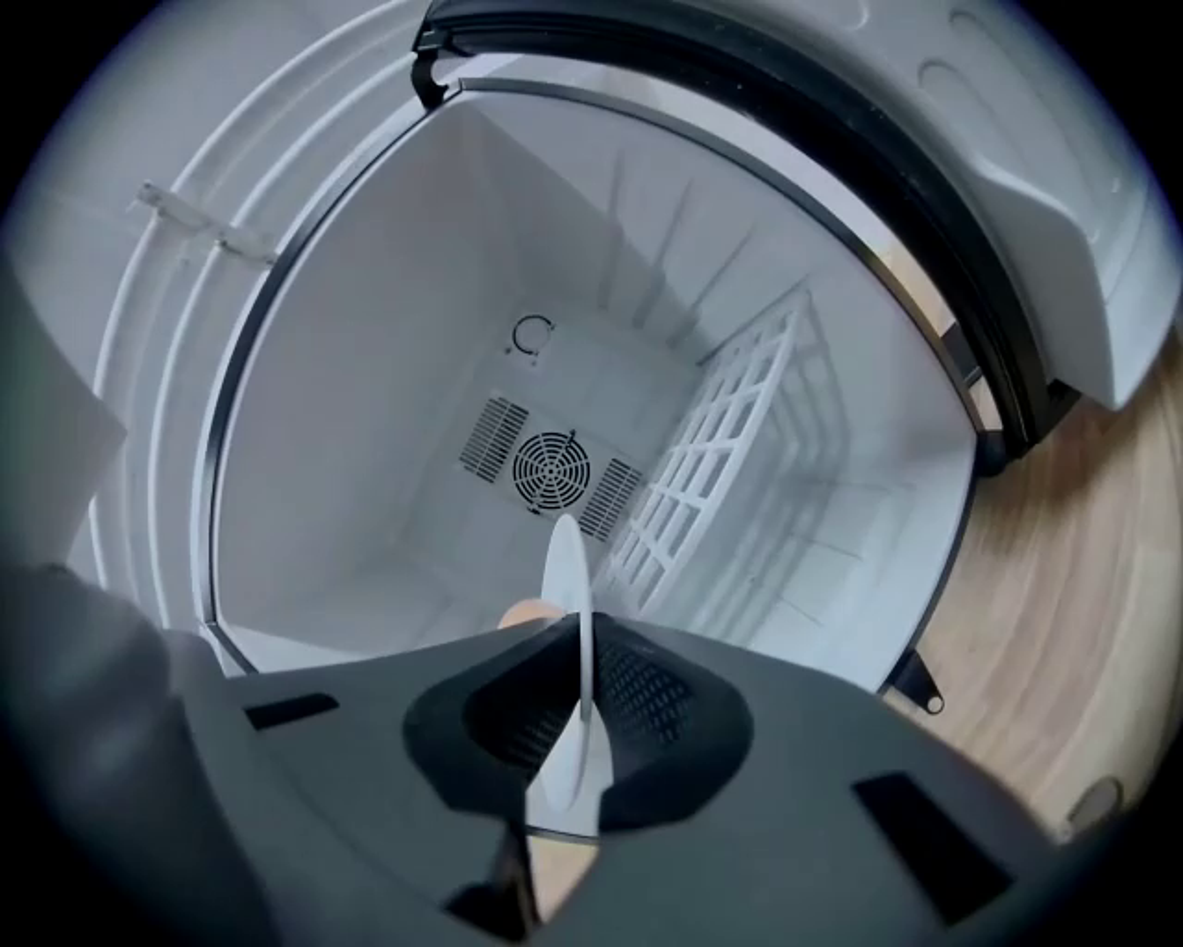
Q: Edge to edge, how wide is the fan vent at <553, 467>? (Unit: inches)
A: Approx. 3.3 in.
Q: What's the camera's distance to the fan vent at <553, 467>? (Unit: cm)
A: Approx. 29.0 cm.
